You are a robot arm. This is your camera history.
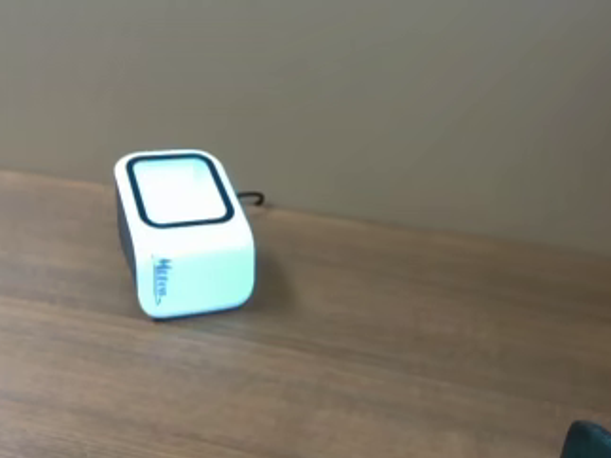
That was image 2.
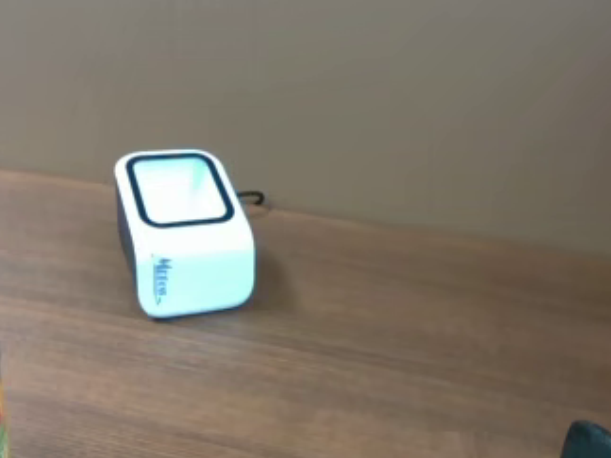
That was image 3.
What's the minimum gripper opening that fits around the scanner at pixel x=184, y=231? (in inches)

3.7 inches

